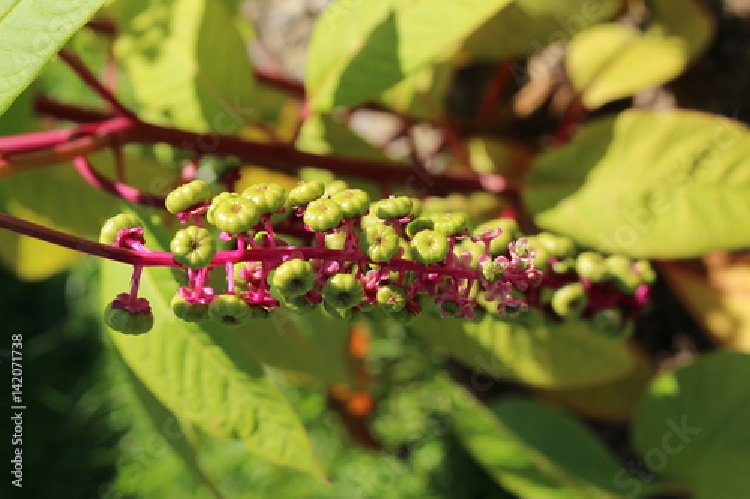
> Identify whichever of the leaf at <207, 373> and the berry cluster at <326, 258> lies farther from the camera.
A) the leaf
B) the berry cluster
A) the leaf
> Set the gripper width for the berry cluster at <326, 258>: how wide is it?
21mm
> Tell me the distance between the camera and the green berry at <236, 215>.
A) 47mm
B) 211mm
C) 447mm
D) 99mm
B) 211mm
